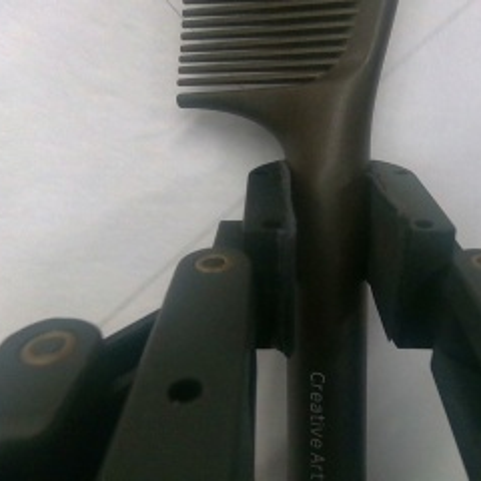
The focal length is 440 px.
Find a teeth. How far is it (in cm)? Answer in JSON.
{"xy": [259, 43], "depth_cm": 9.3}
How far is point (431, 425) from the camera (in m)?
0.12
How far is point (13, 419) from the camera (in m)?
0.05
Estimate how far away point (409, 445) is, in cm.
12.2
